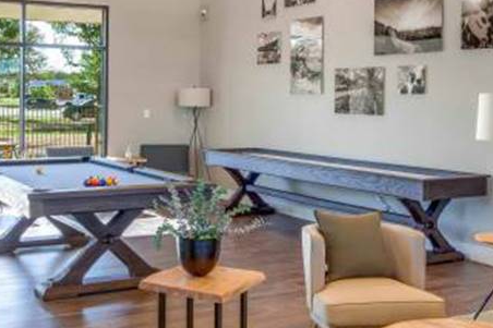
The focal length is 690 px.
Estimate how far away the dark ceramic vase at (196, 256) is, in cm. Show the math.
Edges: (178, 254), (219, 254)
Real span ≈ 19.9 cm
Apparent span = 219 − 178 = 41 px
Depth = focal length × real span ÷ apparent span = 690 × 19.9 ÷ 41 = 334.9 cm
